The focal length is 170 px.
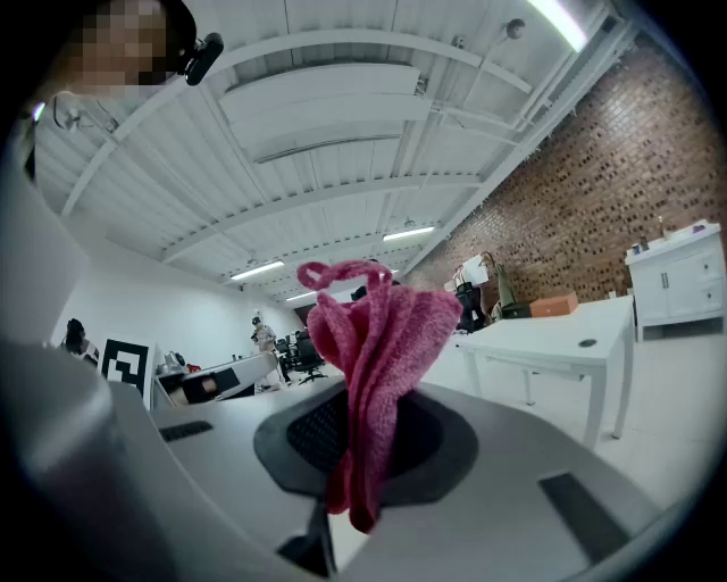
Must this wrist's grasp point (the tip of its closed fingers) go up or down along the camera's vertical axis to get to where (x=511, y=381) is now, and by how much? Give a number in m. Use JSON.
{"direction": "down", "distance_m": 0.843}

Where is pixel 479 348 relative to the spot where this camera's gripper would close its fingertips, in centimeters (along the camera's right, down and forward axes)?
(60.1, 24.3, 68.7)

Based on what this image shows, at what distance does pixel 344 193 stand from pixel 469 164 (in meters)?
2.145

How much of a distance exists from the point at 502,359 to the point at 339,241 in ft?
12.495

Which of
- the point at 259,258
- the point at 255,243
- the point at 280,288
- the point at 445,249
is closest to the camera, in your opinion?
the point at 255,243

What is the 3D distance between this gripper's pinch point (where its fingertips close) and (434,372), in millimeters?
2747

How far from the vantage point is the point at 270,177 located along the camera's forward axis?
1.701 meters

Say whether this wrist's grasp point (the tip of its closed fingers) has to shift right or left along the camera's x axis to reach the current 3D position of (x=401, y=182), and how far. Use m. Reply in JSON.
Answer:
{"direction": "right", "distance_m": 0.515}

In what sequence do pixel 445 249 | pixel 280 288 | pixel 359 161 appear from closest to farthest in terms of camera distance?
pixel 359 161 → pixel 445 249 → pixel 280 288

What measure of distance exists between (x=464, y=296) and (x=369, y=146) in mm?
2636

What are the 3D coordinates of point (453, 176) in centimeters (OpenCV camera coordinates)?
(147.8, -199.7, 244.4)

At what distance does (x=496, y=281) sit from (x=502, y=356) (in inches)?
115.24

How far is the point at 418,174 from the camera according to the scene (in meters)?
2.339

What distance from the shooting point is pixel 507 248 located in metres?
2.441

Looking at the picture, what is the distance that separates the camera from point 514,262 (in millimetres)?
2371

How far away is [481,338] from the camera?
2.862 feet

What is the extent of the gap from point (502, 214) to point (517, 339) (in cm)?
278.8

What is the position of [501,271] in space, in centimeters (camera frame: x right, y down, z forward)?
(214.9, -34.7, 234.3)

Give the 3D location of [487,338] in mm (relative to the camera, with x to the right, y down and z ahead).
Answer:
(666, 253, 824)

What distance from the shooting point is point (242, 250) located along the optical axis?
285.9cm

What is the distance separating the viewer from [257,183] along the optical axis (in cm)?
169.2

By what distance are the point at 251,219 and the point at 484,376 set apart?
3.626 meters

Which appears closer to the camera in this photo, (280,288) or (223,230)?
(223,230)

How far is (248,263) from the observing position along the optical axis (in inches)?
110.54

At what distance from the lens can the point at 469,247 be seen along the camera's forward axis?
11.000 feet

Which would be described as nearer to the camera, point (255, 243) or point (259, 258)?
point (255, 243)
